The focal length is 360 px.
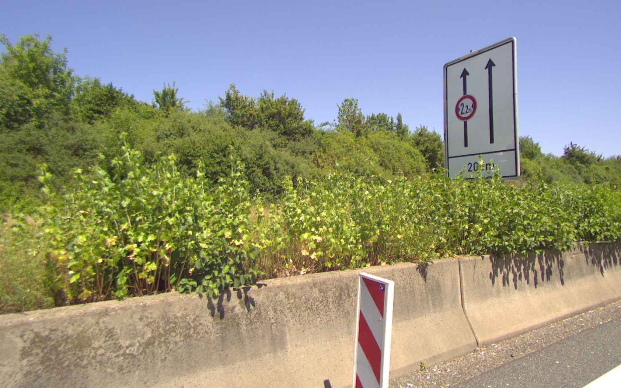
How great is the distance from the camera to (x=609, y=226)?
17.4 feet

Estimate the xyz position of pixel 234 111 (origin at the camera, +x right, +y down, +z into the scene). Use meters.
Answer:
(-6.38, -6.60, 30.06)

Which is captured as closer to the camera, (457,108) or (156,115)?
(457,108)

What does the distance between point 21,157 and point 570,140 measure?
76.5 metres

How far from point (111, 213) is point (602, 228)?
6284mm

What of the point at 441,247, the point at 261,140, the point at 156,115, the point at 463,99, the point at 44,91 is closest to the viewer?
the point at 441,247

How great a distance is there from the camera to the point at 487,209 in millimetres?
4361

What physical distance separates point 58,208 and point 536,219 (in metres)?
5.33

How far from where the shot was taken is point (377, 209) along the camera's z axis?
3306mm

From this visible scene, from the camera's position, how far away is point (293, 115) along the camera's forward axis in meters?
34.5

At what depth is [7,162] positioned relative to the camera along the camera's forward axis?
1944cm

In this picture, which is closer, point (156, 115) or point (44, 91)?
point (44, 91)

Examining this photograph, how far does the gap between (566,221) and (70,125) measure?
89.7 feet

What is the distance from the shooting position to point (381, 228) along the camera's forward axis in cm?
329

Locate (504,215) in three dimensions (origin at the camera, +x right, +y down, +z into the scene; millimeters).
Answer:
(2248, 235, 4291)

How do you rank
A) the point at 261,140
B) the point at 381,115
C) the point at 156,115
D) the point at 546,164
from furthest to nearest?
the point at 546,164 > the point at 381,115 > the point at 156,115 > the point at 261,140

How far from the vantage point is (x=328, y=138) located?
32.9 metres

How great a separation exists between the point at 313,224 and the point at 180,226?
109 cm

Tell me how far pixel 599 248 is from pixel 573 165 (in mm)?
70510

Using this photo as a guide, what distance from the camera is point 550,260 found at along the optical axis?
4754 mm

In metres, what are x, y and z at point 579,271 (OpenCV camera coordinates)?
(3.70, 1.03, 5.14)

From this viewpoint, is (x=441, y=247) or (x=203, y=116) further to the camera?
(x=203, y=116)

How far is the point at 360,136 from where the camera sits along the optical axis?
35434 millimetres
